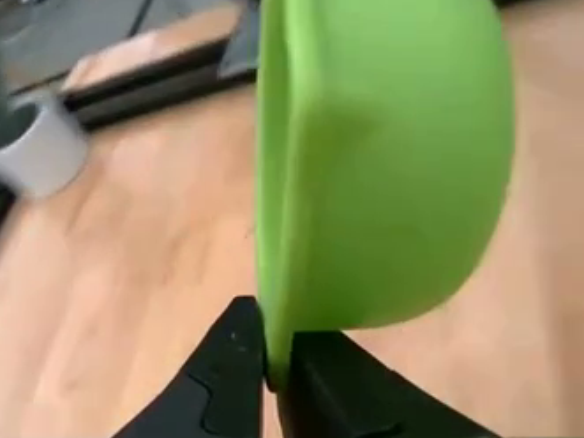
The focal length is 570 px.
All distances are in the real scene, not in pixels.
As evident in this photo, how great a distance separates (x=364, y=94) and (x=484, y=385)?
0.917ft

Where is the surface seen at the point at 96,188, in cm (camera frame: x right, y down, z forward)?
(-21.3, -3.3, 60.0)

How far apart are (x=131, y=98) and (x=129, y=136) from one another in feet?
0.169

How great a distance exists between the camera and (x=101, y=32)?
10.691 feet

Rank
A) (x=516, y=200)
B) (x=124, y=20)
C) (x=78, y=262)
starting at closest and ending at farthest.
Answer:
(x=516, y=200), (x=78, y=262), (x=124, y=20)

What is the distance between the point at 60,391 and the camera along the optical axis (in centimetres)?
43.9

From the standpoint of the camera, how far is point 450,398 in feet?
1.060

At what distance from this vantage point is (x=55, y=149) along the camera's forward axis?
0.608 metres

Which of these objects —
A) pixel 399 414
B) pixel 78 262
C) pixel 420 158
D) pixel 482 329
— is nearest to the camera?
pixel 399 414

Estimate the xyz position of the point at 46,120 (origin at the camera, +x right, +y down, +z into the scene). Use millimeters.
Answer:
(-268, -107, 597)

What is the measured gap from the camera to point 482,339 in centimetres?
33.7

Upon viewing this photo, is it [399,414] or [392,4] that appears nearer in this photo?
[399,414]

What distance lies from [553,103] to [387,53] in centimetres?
38.3

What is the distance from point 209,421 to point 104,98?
0.687 metres

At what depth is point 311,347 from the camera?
3.26 inches

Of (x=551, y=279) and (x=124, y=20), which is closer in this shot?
(x=551, y=279)

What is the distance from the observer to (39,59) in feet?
11.345

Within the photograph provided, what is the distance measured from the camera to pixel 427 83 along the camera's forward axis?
83 millimetres

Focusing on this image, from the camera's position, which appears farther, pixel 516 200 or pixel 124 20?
pixel 124 20

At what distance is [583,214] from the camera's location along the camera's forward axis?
0.362 metres

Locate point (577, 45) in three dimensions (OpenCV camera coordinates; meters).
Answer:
(0.209, -0.128, 0.448)

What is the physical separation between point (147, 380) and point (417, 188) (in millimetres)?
371

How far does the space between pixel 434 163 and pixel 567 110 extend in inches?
14.75
